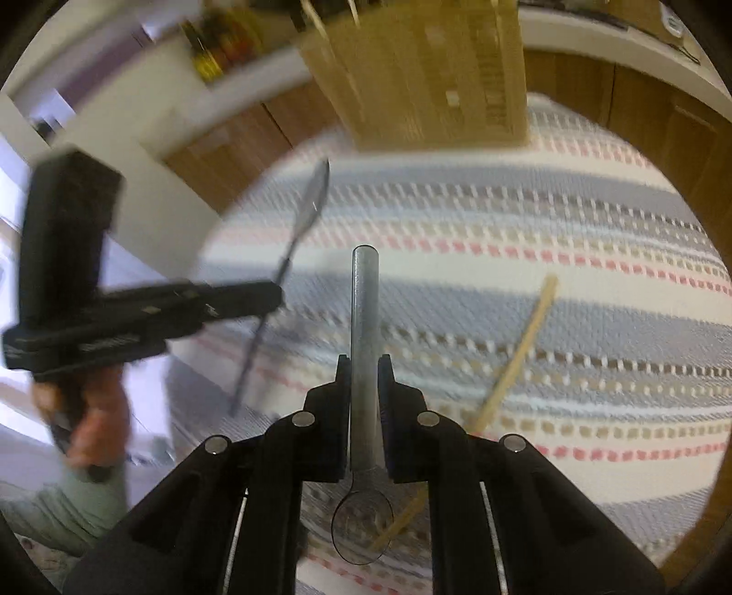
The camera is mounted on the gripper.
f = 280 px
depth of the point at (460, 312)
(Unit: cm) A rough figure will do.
Roughly 18 cm.
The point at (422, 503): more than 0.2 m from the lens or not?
Nope.
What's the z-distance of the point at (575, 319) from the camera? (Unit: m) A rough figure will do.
Roughly 0.14 m.
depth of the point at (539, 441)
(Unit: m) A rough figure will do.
Roughly 0.13 m.
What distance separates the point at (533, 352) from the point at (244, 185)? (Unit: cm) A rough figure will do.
Roughly 72 cm.
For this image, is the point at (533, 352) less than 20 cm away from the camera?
Yep.
